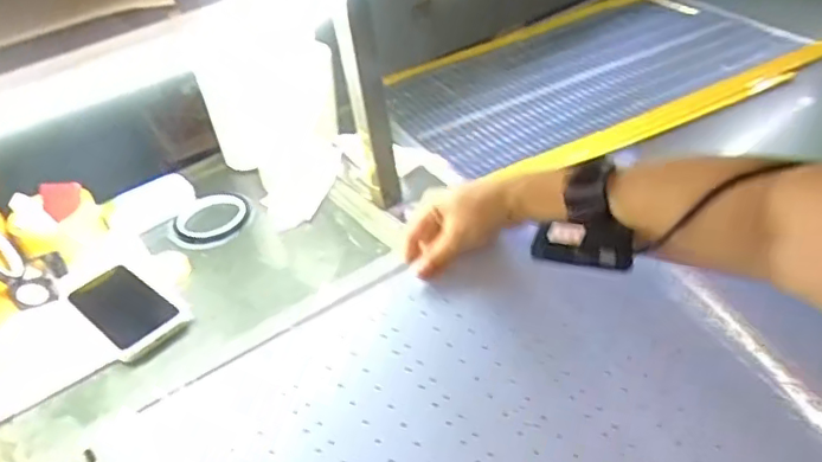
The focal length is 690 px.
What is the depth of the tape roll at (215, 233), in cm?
85.4
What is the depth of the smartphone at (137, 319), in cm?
73.7
